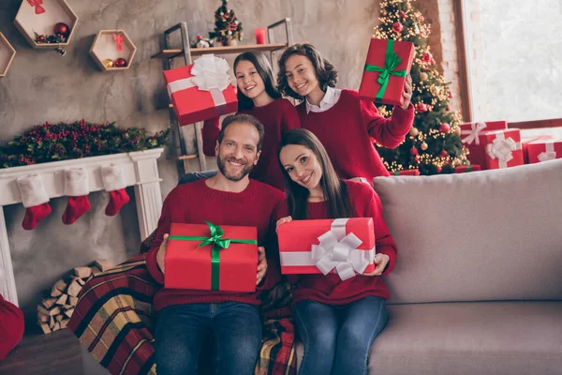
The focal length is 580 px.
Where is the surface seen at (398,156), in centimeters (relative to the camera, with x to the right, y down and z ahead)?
(98, -26, 486)

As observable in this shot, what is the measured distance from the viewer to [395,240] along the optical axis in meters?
2.24

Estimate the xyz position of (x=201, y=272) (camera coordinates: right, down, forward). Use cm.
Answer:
(-27, 29, 200)

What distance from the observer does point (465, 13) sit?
5336 mm

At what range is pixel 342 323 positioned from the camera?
1974mm

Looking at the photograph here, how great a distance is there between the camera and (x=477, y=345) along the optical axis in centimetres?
181

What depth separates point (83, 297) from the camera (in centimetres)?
216

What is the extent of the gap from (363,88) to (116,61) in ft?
7.33

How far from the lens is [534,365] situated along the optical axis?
5.70 feet

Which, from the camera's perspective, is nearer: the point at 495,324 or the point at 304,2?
the point at 495,324

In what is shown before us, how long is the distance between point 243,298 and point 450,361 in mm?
733

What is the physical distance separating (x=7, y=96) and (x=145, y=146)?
36.3 inches

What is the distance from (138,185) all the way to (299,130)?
212 cm

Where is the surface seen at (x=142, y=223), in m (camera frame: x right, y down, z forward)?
(-0.97, 0.25, 4.11)

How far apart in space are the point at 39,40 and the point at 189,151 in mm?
1286

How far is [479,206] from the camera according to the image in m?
2.17

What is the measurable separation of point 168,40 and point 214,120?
5.81 ft

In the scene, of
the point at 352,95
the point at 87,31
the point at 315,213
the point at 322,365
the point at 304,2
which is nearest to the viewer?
the point at 322,365

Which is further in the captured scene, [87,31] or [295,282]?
[87,31]

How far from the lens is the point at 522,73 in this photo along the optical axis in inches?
208

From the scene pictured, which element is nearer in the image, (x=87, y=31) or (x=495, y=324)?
(x=495, y=324)

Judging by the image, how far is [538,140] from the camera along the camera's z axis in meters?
4.61

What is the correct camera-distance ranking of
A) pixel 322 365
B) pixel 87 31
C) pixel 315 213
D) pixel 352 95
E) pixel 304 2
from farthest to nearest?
pixel 304 2
pixel 87 31
pixel 352 95
pixel 315 213
pixel 322 365
